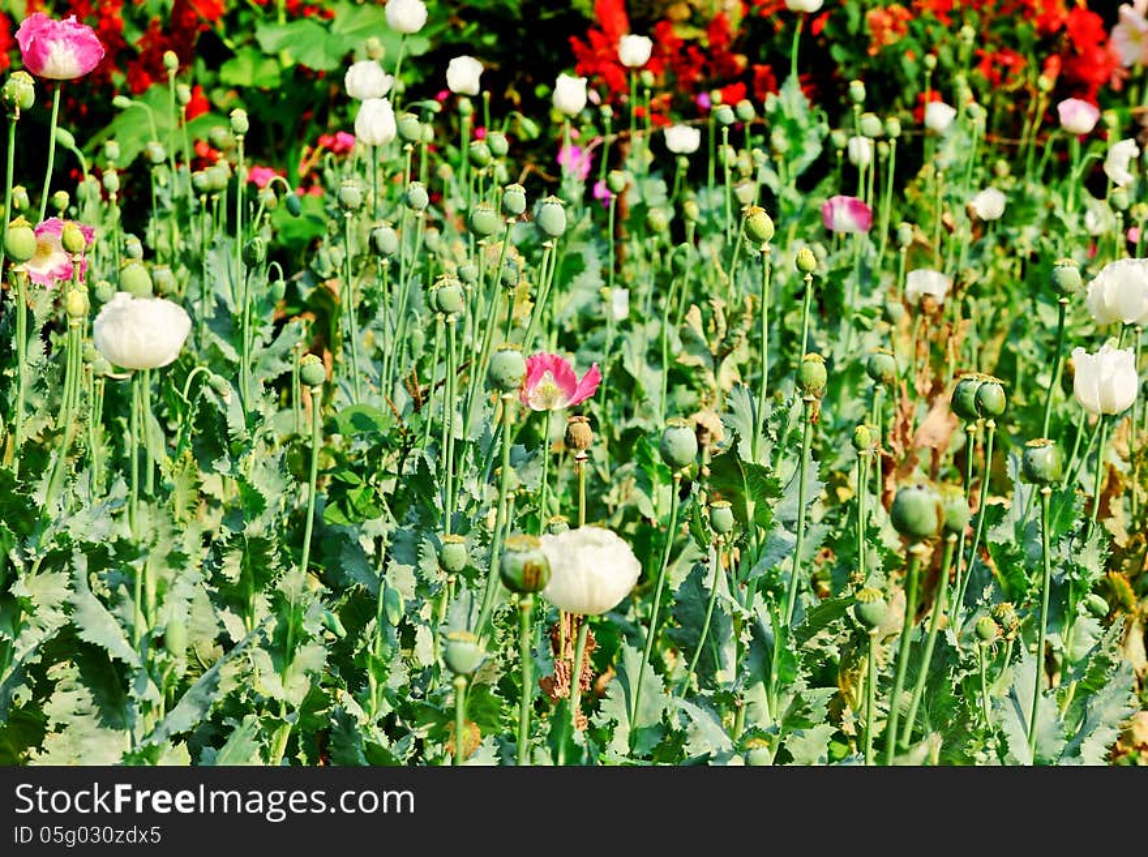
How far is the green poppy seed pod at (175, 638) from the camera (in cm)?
333.2
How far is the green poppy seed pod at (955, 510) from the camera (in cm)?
317.8
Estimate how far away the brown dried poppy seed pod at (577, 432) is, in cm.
351.4
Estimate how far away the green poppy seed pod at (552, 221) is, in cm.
362.9
